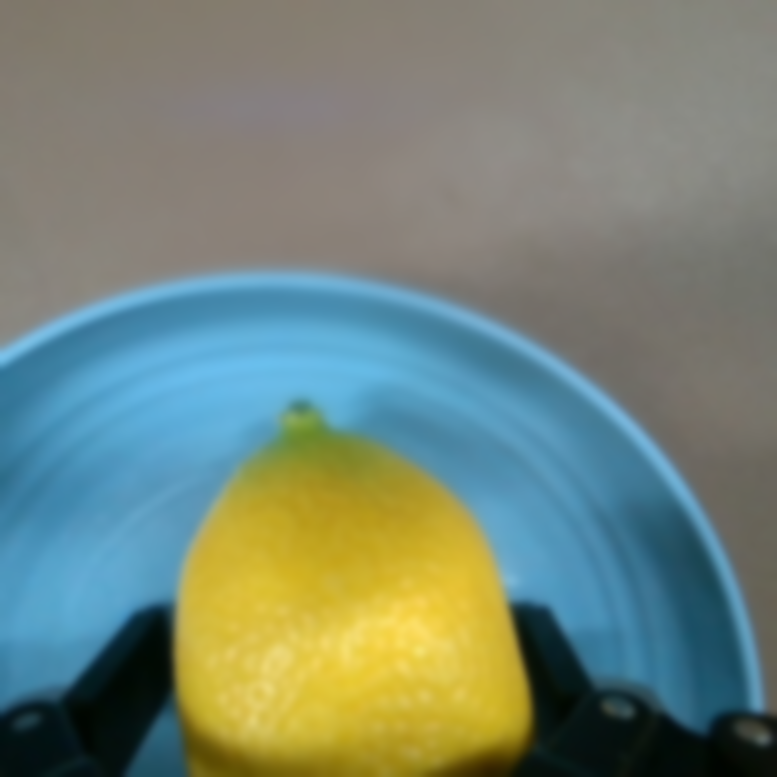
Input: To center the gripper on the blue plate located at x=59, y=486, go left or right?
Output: left
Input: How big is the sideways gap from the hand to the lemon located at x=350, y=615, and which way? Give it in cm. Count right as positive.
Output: 0.5
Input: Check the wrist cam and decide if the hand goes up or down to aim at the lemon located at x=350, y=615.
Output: up
